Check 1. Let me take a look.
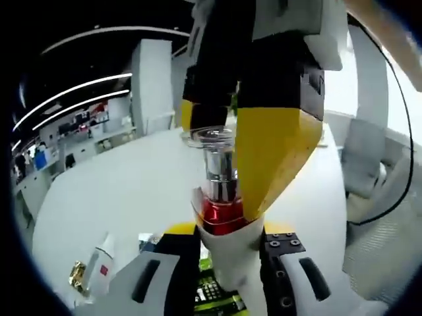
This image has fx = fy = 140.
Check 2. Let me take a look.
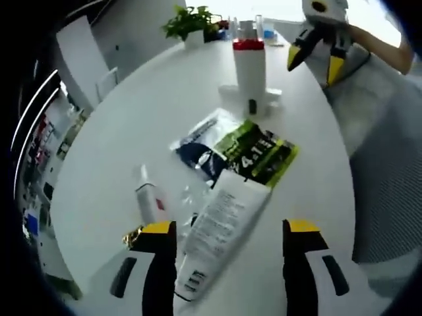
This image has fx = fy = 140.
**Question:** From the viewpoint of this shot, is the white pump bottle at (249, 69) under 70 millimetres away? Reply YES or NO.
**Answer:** NO

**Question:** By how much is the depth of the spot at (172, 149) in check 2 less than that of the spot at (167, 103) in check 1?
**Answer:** 2187 millimetres

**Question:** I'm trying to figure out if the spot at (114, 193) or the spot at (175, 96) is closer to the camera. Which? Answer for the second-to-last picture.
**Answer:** the spot at (114, 193)

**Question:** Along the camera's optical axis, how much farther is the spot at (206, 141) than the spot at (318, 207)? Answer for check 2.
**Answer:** 73 millimetres

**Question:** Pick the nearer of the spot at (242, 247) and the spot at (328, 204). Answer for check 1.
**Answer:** the spot at (242, 247)

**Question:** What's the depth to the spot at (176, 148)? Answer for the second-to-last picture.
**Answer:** 603 millimetres

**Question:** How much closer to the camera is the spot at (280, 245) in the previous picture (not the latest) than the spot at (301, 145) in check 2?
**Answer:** 115 millimetres

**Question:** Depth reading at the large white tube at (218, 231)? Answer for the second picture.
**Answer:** 124 millimetres

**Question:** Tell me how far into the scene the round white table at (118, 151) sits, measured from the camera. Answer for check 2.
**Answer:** 252 millimetres

